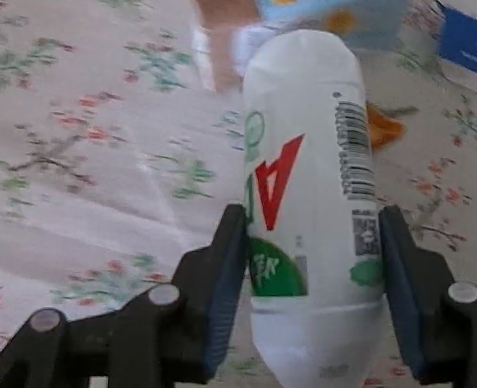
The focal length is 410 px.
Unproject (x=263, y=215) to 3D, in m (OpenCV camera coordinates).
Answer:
(0.006, 0.006, 0.107)

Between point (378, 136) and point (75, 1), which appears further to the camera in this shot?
point (75, 1)

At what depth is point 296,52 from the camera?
0.11 m

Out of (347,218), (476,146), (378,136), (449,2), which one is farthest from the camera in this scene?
(449,2)

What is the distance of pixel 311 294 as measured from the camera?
9.8 cm

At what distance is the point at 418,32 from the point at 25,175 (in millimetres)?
269

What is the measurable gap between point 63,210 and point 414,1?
279 mm

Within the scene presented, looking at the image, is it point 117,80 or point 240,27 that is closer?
point 240,27

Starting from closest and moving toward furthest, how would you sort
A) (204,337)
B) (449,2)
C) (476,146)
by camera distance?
(204,337), (476,146), (449,2)

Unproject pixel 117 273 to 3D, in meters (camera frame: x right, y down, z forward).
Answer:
(-0.057, 0.038, 0.182)

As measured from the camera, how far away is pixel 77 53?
216mm

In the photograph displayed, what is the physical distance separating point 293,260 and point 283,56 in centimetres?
6.0

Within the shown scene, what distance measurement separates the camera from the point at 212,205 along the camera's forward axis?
0.648ft

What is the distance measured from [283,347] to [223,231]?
0.112 ft

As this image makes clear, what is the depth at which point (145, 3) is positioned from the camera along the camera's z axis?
23.2 cm

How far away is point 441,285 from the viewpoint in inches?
3.16

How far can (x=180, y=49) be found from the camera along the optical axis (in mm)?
225

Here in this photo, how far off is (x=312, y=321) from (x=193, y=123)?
14.0 cm

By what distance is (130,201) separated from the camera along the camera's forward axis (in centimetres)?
19.4

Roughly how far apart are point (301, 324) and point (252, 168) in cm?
4.5

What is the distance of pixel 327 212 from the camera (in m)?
0.10

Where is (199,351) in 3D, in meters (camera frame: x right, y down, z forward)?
(-0.008, 0.031, 0.075)

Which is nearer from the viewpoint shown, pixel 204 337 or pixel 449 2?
pixel 204 337
